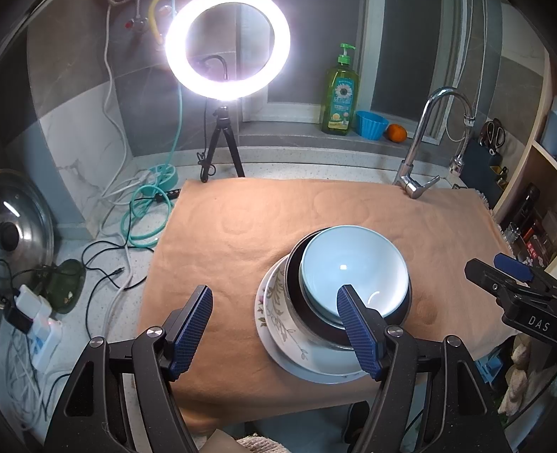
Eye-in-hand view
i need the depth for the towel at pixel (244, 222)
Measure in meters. 0.398 meters
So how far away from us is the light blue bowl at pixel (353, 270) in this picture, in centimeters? 22.2 centimeters
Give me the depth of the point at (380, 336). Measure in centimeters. 7.1 centimeters
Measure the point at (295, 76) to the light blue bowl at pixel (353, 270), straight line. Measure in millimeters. 616 millimeters
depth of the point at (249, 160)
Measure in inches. 23.9 inches
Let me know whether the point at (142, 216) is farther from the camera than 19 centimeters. yes
